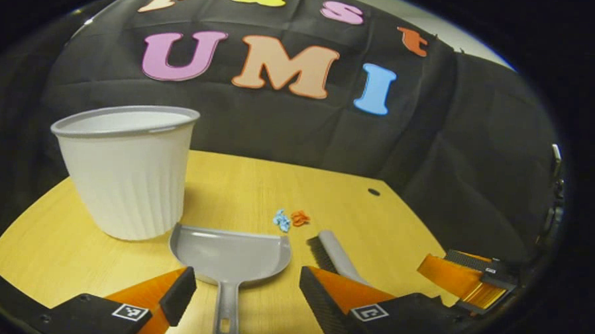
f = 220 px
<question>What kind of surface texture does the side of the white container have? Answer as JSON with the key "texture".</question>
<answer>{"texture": "vertical ribs"}</answer>
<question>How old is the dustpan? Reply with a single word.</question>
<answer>Unknown</answer>
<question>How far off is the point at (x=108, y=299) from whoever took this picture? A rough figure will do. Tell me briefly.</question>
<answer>About 0.05 metres from the camera.</answer>
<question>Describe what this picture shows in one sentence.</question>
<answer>A gripper's orange and black fingers reach over a wooden table holding a white bin, a grey dustpan, a brush and small blue and orange scraps, with colourful letters on a black cloth behind.</answer>
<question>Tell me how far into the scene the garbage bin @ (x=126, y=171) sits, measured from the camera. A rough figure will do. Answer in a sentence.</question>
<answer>I'd estimate 0.17 metres.</answer>
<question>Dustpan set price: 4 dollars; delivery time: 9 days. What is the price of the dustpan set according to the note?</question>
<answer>The dustpan set costs 4 dollars.</answer>
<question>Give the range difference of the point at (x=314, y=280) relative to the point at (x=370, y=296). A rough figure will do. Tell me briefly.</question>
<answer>Around 0.03 metres deeper.</answer>
